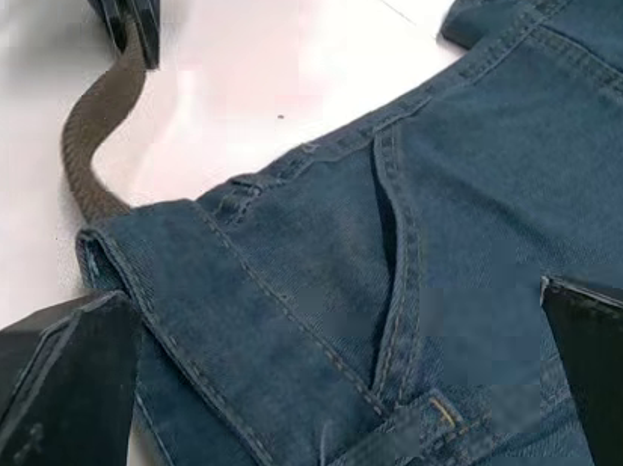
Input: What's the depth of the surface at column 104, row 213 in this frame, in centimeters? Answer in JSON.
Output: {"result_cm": 21.2}
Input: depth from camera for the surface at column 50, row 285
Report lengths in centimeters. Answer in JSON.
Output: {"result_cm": 20.3}
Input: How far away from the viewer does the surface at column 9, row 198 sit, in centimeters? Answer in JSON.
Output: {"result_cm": 23.0}
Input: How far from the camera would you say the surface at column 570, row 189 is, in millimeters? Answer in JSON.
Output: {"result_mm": 241}
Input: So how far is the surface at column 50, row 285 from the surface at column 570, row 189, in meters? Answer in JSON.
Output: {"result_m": 0.203}
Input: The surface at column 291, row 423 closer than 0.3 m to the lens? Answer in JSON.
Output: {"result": true}
